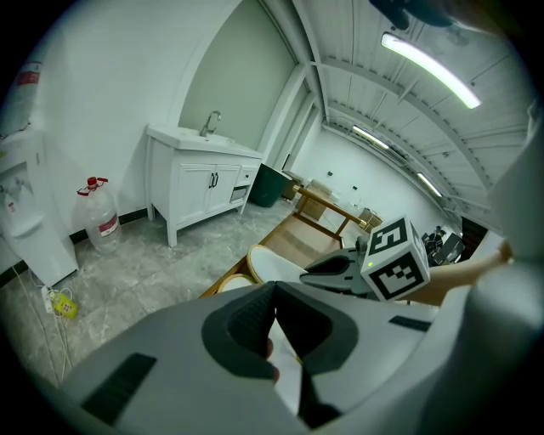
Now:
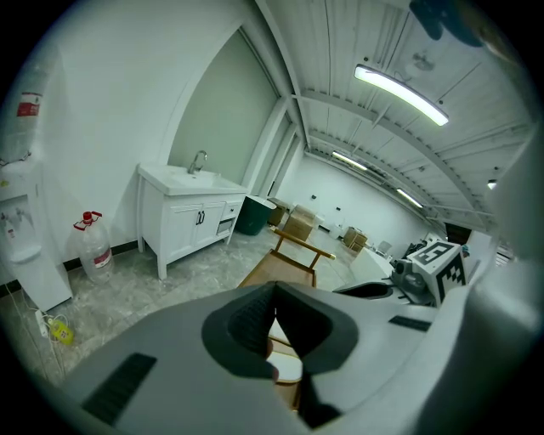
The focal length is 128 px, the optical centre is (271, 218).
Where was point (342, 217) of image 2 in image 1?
[359, 196]
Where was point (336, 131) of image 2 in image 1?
[357, 104]
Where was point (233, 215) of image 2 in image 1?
[248, 182]
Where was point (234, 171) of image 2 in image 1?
[248, 138]
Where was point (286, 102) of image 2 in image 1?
[304, 69]
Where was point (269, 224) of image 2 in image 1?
[284, 198]
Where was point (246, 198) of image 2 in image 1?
[262, 165]
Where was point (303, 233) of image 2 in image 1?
[318, 209]
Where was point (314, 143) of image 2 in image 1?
[332, 115]
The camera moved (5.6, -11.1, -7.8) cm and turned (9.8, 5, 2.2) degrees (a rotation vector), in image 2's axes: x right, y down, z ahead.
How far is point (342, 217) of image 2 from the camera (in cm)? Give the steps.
In image 1: (359, 196)
Lens distortion: too large to triangulate
Depth ≈ 463.4 cm
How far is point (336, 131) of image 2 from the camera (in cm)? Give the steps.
In image 1: (357, 104)
Lens distortion: too large to triangulate
Depth ≈ 281.0 cm
